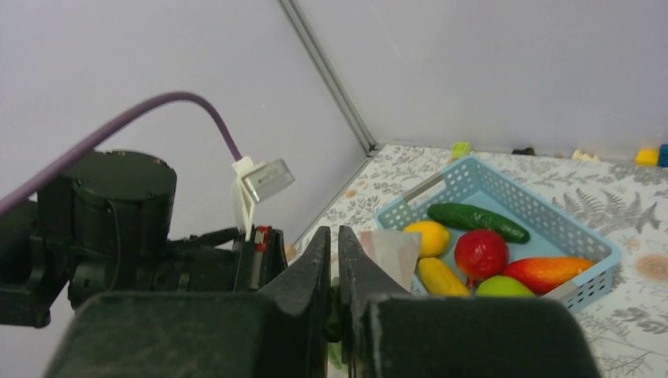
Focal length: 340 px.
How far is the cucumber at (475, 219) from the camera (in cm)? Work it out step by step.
Actual size ≈ 16.5 cm
Endpoints: (429, 208), (529, 233)
Size in pixels = √((529 − 429)² + (233 − 208)²) = 103 px
Distance = focal length × actual size ÷ size in pixels = 340 × 16.5 ÷ 103 = 54.5 cm
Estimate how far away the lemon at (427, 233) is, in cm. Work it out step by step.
Actual size ≈ 6.1 cm
Endpoints: (420, 221), (440, 253)
Size in pixels = √((440 − 420)² + (253 − 221)²) = 38 px
Distance = focal length × actual size ÷ size in pixels = 340 × 6.1 ÷ 38 = 54.6 cm
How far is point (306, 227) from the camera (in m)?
0.853
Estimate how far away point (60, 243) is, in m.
0.208
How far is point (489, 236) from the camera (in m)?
0.482
